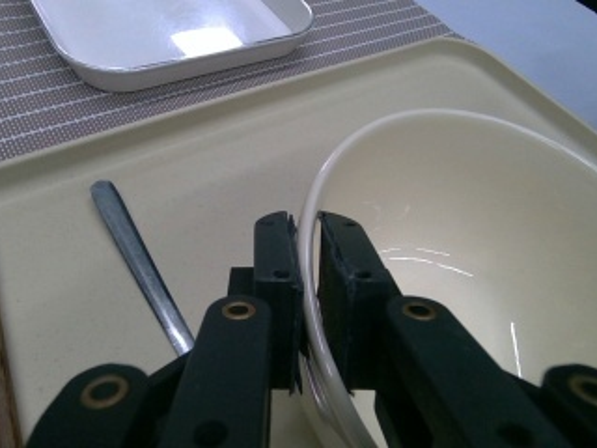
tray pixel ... column 222, row 140
